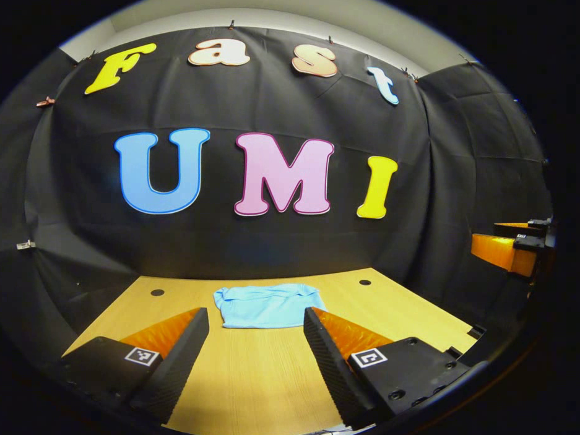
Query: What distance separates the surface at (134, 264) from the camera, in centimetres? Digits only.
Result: 59.3
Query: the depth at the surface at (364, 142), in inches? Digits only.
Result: 27.8
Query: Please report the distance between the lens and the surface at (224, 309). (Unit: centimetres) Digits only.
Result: 54.1
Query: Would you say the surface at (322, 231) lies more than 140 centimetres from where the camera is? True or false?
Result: false
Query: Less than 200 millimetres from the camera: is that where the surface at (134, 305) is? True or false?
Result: false
